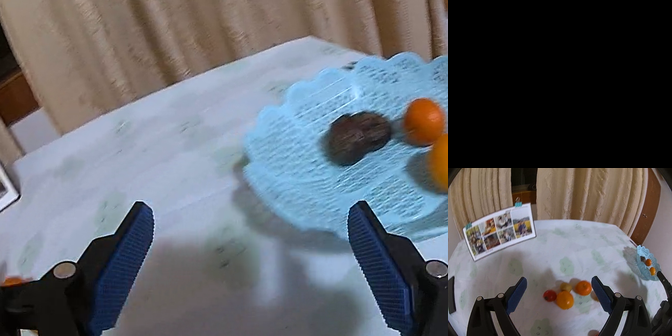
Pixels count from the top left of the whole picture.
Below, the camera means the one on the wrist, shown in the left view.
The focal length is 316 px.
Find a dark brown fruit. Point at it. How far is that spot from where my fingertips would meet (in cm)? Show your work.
Where the fingertips would meet: pixel (250, 213), depth ~ 12.9 cm
Dark brown fruit: pixel (358, 134), depth ~ 24.0 cm
Ahead = object depth - fingertip depth = 24.0 - 12.9 = 11.1 cm
Right of the fingertips ~ 8.6 cm
Down from the fingertips ~ -3.0 cm
Distance = sqrt(ahead**2 + right**2 + down**2) = sqrt(11.1**2 + 8.6**2 + (-3.0)**2) = 14.4 cm
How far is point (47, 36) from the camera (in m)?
0.633
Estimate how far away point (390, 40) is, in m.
0.855
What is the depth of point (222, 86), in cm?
50.6
